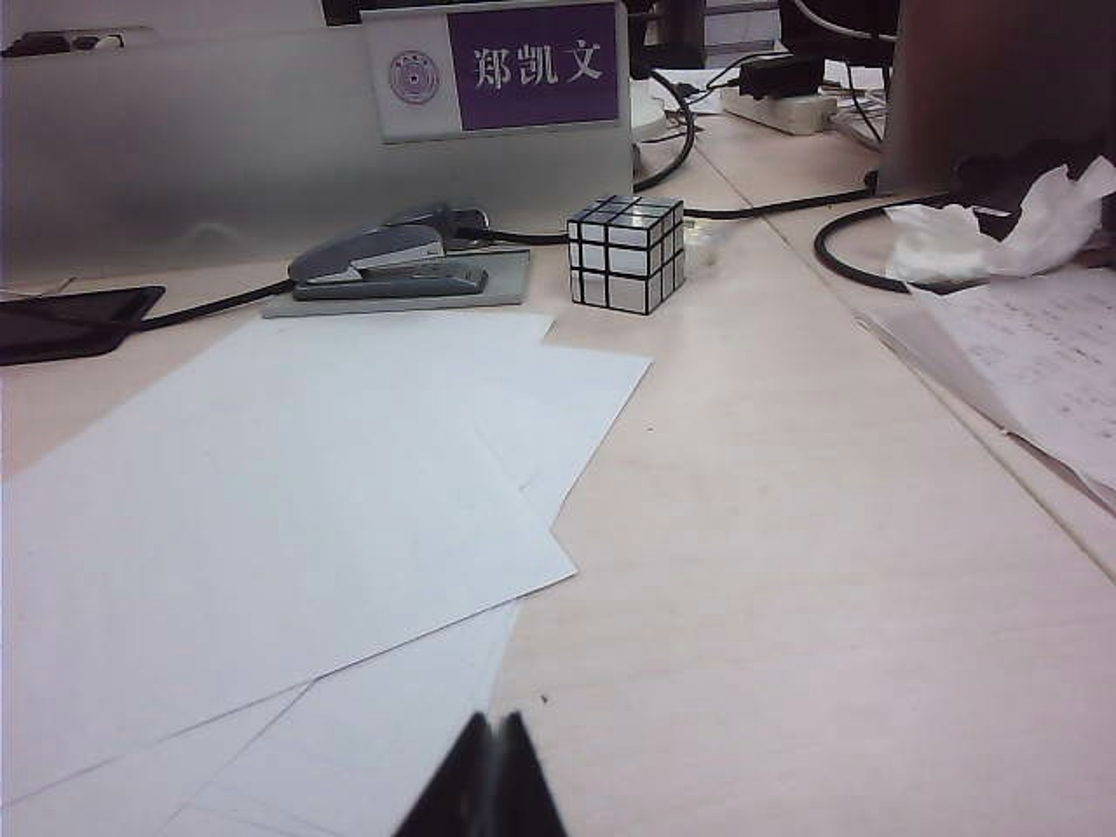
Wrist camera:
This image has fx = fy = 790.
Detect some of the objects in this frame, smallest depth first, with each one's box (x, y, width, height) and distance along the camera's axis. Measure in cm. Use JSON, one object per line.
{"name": "white paper sheet", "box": [2, 689, 298, 148], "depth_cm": 24.6}
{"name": "white paper sheet", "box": [5, 317, 567, 483], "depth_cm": 36.4}
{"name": "white paper sheet", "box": [915, 269, 201, 219], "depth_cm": 41.9}
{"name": "crumpled white tissue", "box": [886, 157, 230, 125], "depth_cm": 46.9}
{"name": "mirrored puzzle cube", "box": [567, 195, 118, 119], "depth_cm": 48.7}
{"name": "black smartphone", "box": [0, 286, 166, 80], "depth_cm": 53.8}
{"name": "gray stapler", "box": [288, 204, 199, 96], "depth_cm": 54.1}
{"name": "black cable", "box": [813, 194, 144, 99], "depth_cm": 55.5}
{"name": "purple and white name card", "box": [364, 2, 262, 139], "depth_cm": 57.0}
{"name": "white power strip", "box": [720, 89, 117, 47], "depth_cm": 83.0}
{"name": "black power adapter", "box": [736, 54, 89, 45], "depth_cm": 83.3}
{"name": "white paper sheet", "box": [652, 68, 86, 45], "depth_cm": 110.8}

